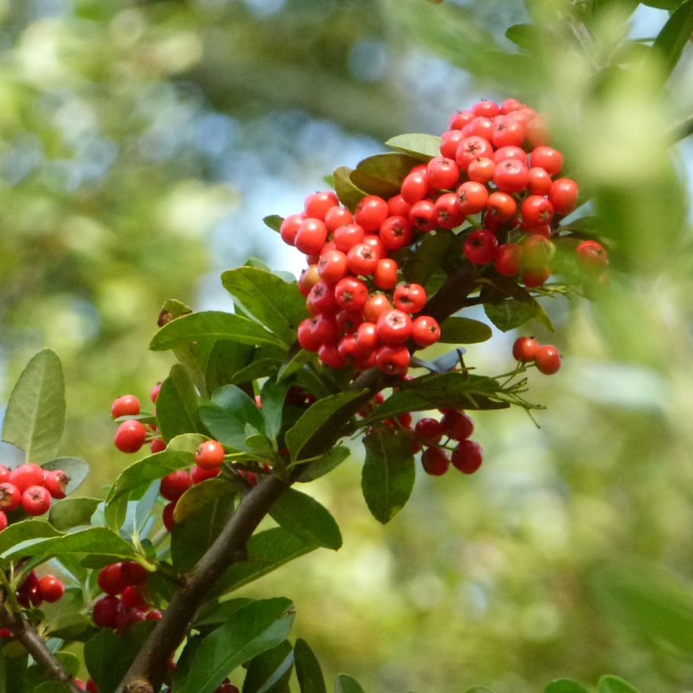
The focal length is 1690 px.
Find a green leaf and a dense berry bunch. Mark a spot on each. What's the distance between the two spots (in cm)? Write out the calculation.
Green leaf: pixel (442, 394), depth ~ 36.6 cm
Dense berry bunch: pixel (432, 199), depth ~ 35.1 cm
Gap in the image plane ~ 4.1 cm
Depth gap = 36.6 - 35.1 = 1.5 cm
Straight-line distance = sqrt(gap in the image plane**2 + depth gap**2) = sqrt(4.1**2 + 1.5**2) = 4.4 cm
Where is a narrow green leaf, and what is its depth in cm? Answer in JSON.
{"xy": [211, 331], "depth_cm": 37.1}
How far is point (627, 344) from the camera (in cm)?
21.5
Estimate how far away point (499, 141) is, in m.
0.346
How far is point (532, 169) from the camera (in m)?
0.337
